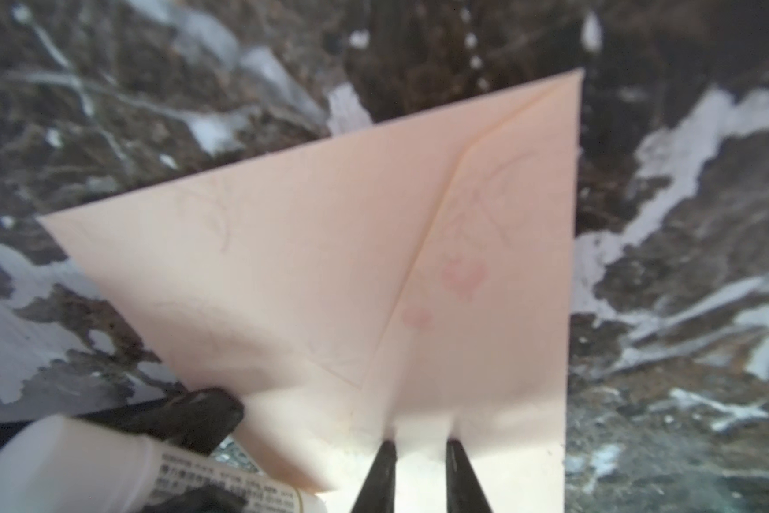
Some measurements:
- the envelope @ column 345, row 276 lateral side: left
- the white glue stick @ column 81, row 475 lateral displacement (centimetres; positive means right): -6.6
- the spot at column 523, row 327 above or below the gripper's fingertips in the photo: above
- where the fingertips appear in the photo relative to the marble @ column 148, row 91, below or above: below
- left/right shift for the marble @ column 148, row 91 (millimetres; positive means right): -45
